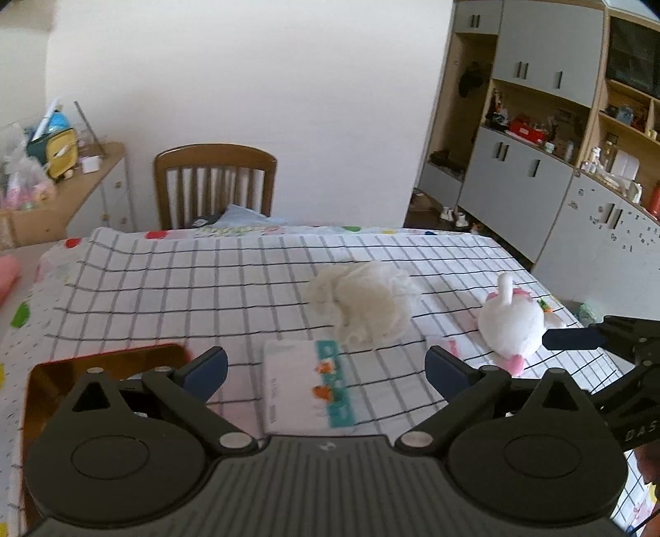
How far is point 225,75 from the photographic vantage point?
887 millimetres

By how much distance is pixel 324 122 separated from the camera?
112.2 centimetres

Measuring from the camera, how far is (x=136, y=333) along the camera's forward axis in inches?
13.01

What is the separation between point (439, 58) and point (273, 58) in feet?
2.42

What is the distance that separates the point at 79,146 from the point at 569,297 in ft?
9.09

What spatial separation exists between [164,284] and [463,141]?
120.68 inches

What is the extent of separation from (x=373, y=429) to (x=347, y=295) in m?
0.18

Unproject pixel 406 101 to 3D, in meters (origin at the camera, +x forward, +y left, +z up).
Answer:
(1.160, -0.343, 0.751)

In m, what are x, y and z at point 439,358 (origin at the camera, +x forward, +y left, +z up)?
(0.122, -0.048, -0.035)

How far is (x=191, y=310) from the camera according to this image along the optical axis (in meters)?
0.38

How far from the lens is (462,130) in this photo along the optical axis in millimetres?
2648

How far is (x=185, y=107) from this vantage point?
35.51 inches

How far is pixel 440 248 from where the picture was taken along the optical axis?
0.63 metres

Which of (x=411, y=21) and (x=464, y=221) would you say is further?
(x=464, y=221)

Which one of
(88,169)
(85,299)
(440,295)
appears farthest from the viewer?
(88,169)

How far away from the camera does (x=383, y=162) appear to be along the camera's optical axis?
4.314 feet

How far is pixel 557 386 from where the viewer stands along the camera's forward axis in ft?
0.24

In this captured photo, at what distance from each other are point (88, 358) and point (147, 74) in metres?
1.03

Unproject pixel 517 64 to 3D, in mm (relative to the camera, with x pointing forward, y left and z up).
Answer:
(1662, -1506, 1663)

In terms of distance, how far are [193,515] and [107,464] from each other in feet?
0.07

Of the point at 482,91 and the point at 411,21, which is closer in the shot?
the point at 411,21

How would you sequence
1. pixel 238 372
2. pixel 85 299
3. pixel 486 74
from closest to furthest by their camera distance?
pixel 238 372
pixel 85 299
pixel 486 74

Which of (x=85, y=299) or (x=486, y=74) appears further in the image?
(x=486, y=74)
